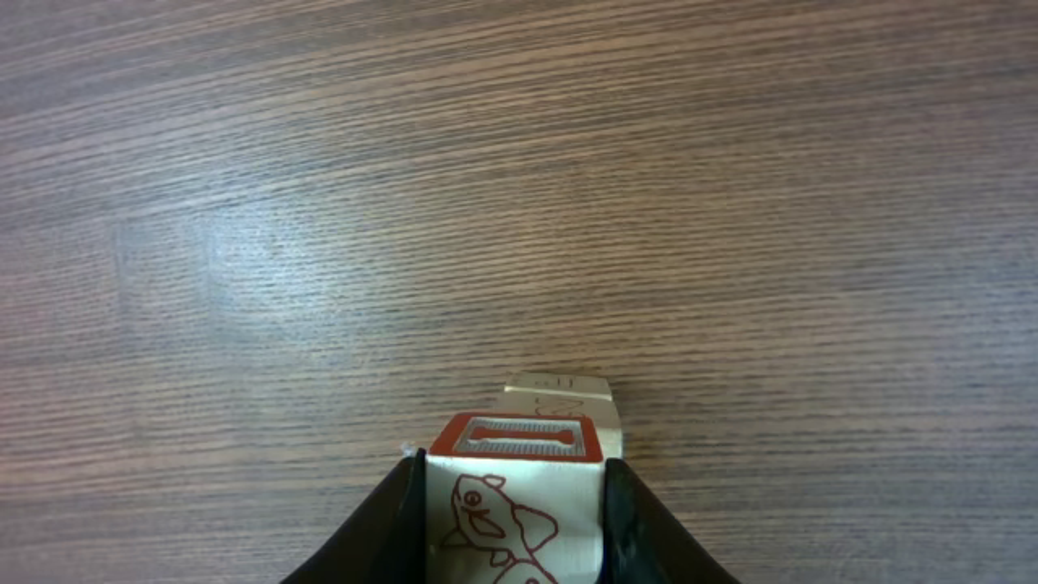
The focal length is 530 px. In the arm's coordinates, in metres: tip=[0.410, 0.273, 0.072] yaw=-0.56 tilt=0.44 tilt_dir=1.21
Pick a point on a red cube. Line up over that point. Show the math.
Red cube: at (523, 435)
Where the gripper would land: (512, 484)
Error right in the picture ≈ 0.001 m
Error up in the picture ≈ 0.008 m
Picture right, in the arm's axes = (cos(yaw), sin(yaw)) = (cos(-0.56), sin(-0.56)) = (0.847, -0.531)
Picture up, in the arm's axes = (-sin(yaw), cos(yaw)) = (0.531, 0.847)
Move = error right × picture right + error up × picture up = 0.001 × (0.847, -0.531) + 0.008 × (0.531, 0.847) = (0.005, 0.006) m
Goal = tip + move = (0.410, 0.273) + (0.005, 0.006) = (0.415, 0.279) m
Distance to move = √(0.005² + 0.006²) = 0.008 m
Already lined up (within 0.02 m)? 0.008 < 0.02, so yes
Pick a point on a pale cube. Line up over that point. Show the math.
Pale cube: at (565, 388)
Where the gripper would land: (512, 484)
Error right in the picture ≈ 0.008 m
Error up in the picture ≈ 0.005 m
Picture right, in the arm's axes = (cos(yaw), sin(yaw)) = (cos(-0.56), sin(-0.56)) = (0.847, -0.531)
Picture up, in the arm's axes = (-sin(yaw), cos(yaw)) = (0.531, 0.847)
Move = error right × picture right + error up × picture up = 0.008 × (0.847, -0.531) + 0.005 × (0.531, 0.847) = (0.009, 0.000) m
Goal = tip + move = (0.410, 0.273) + (0.009, 0.000) = (0.419, 0.273) m
Distance to move = √(0.009² + 0.000²) = 0.009 m
Already lined up (within 0.02 m)? 0.009 < 0.02, so yes
